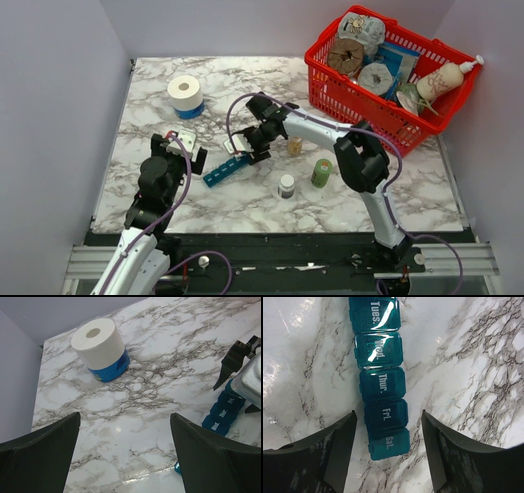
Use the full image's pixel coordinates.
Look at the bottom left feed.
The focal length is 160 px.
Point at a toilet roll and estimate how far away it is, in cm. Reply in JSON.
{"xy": [100, 347], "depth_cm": 32.9}
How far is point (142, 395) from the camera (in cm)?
36.5
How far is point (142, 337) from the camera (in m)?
0.459
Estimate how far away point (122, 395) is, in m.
0.380
